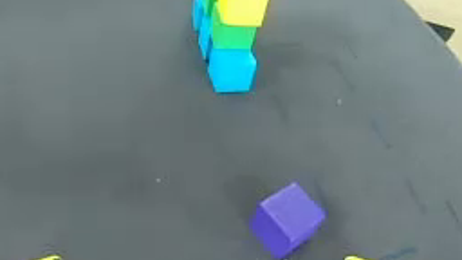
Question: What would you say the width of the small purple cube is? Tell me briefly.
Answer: Around 4.0 centimeters, I'd say.

